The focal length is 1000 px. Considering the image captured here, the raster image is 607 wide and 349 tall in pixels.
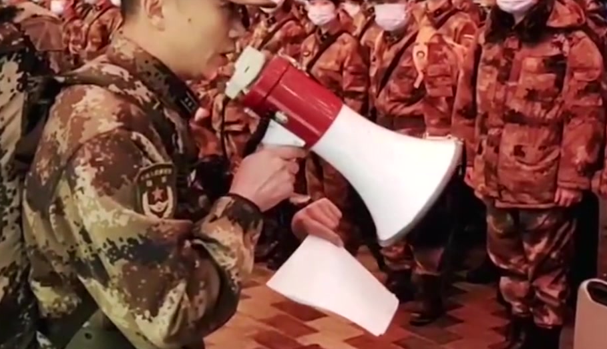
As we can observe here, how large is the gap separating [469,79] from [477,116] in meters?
0.14

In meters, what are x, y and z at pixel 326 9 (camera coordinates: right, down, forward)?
(0.11, -0.79, 4.75)

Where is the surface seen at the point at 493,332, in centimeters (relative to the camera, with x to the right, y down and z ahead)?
(76, 64, 401)

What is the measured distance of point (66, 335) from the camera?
4.76 ft

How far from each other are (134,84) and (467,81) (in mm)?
2472

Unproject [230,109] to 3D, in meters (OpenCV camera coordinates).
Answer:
(-0.37, -0.32, 4.99)

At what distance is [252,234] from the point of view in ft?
4.57

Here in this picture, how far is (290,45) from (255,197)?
3857 millimetres

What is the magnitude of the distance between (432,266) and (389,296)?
2497 mm

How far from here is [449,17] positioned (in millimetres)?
4480

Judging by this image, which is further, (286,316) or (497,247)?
(286,316)

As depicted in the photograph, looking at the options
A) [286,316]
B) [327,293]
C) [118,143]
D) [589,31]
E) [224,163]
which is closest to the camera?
[118,143]

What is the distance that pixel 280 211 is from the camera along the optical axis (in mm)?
5084

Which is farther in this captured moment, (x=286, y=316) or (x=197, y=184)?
(x=286, y=316)

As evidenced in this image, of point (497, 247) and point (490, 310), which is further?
point (490, 310)

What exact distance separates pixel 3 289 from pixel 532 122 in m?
2.32

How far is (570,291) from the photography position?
386 centimetres

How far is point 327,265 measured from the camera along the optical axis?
63.0 inches

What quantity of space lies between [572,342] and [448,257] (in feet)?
2.19

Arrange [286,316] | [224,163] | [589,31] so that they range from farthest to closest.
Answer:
1. [286,316]
2. [589,31]
3. [224,163]

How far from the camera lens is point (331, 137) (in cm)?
147

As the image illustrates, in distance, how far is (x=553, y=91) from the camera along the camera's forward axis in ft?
11.0

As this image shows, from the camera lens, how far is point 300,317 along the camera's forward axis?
4197 mm
